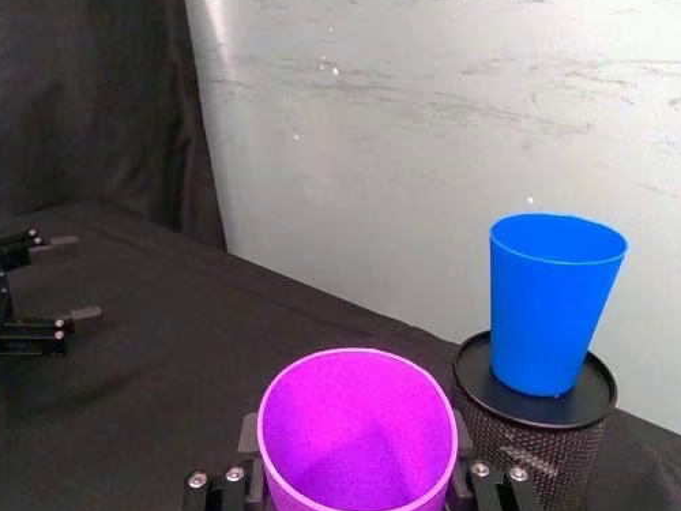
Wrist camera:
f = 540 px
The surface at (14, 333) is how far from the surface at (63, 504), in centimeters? Approximately 11.5 centimeters.
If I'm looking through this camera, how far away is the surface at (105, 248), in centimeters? About 68.1 centimeters from the camera.
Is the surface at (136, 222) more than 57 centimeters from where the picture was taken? yes
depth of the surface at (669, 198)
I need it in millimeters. That's 617 millimeters.
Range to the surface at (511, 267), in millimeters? Somewhere near 259 millimeters.
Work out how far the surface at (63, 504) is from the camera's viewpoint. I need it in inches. Estimated at 13.1 inches.
